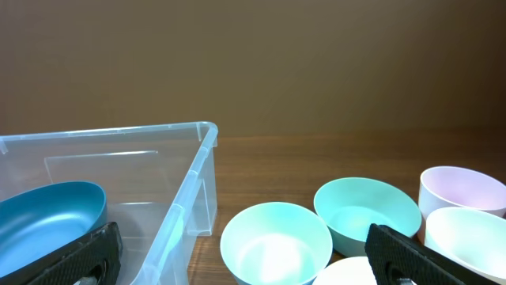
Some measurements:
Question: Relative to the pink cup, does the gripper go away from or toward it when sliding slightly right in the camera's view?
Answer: toward

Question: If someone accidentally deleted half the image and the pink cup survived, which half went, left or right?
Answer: left

